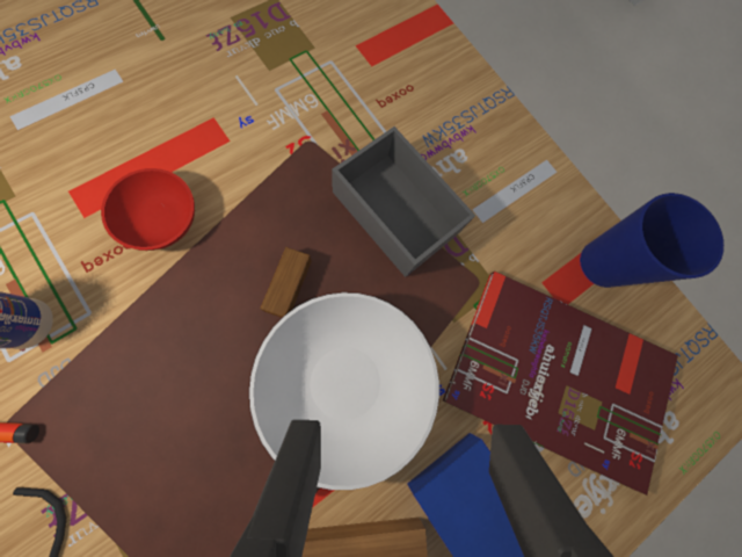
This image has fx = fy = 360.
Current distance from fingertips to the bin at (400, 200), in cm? 33.9
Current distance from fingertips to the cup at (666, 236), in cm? 41.0
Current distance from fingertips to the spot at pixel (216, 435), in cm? 30.2
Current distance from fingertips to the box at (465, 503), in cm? 26.9
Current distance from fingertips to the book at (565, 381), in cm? 33.3
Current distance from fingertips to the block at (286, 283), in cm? 27.3
